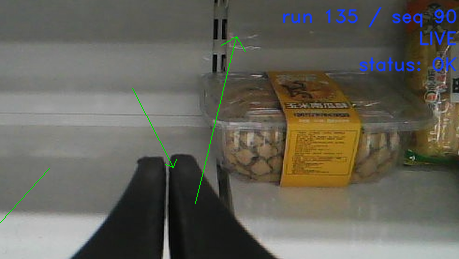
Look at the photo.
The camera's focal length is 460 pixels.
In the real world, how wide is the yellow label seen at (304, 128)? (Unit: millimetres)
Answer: 73
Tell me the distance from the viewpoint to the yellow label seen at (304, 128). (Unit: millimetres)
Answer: 471
